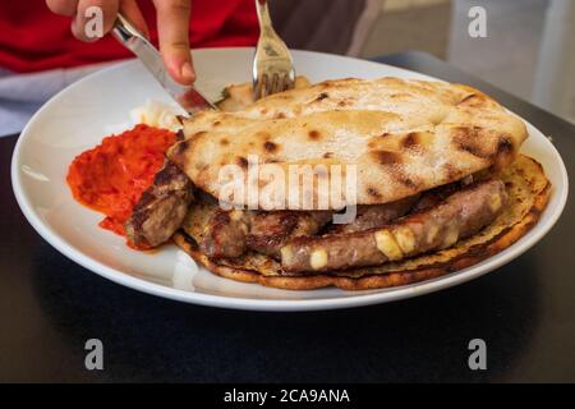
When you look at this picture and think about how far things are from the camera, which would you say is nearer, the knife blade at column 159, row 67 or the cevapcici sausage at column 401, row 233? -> The cevapcici sausage.
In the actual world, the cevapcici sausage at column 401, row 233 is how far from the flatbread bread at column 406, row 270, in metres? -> 0.018m.
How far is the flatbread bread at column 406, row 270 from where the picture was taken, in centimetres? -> 52.0cm.
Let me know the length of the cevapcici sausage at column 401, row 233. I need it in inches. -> 4.4in.
